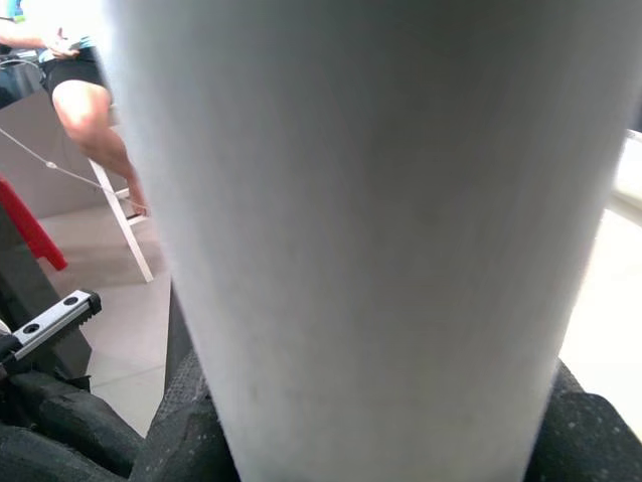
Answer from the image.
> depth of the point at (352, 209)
0.045 metres
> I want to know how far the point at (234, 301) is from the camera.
0.054 metres
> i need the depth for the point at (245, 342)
0.057 metres
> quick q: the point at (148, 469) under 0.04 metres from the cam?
No
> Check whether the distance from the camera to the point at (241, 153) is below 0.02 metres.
No
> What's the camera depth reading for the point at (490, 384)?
0.056 metres
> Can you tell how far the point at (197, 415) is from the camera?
0.064 metres
